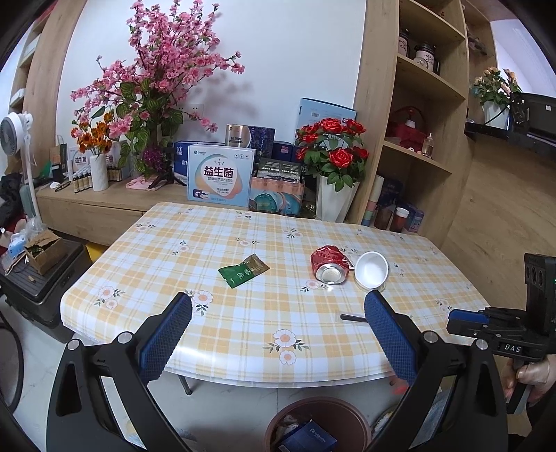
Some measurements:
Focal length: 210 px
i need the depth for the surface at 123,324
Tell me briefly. Close to 279 mm.
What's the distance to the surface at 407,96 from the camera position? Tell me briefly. 822 mm, roughly.
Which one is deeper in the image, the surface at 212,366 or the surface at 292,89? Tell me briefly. The farther one is the surface at 292,89.
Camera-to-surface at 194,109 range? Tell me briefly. Its depth is about 937 mm.
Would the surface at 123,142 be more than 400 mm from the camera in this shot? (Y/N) Y
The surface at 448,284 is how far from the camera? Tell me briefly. The surface at 448,284 sits about 529 mm away.
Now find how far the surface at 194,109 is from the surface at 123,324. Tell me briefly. approx 1051 mm
